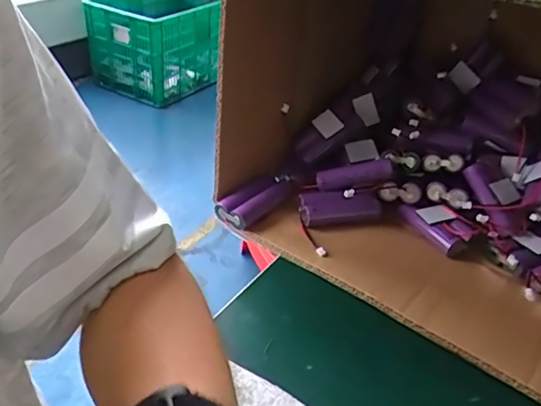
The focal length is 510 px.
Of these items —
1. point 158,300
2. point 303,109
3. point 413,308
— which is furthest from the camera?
point 303,109

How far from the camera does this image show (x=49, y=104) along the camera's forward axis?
239mm

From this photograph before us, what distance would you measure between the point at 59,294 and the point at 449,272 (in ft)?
0.956

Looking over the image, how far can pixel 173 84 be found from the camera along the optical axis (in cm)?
234.7

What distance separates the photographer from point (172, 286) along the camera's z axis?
0.281 meters

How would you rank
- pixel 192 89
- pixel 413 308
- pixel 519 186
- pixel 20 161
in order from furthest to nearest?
pixel 192 89 > pixel 519 186 > pixel 413 308 > pixel 20 161

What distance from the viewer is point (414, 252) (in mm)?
423

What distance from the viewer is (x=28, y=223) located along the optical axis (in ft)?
0.763

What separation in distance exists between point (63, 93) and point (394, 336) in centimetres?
26.5

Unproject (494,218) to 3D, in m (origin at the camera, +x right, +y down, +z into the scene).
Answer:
(0.181, 0.013, 0.420)

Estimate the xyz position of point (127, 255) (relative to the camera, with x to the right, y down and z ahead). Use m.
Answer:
(-0.077, 0.028, 0.272)

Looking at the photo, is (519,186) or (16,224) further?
(519,186)

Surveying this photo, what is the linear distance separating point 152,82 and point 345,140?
185.3 cm

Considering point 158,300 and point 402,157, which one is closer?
point 158,300

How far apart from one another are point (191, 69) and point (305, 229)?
209.2cm

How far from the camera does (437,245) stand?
430mm

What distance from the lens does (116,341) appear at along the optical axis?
257mm

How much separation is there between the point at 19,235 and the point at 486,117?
392mm

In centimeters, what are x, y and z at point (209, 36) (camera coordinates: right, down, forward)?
(-27.4, -74.4, 226.5)

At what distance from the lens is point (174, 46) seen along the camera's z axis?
2.276m

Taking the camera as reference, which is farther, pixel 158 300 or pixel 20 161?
pixel 158 300

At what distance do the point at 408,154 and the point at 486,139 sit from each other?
0.069 meters

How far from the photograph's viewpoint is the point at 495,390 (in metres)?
0.327
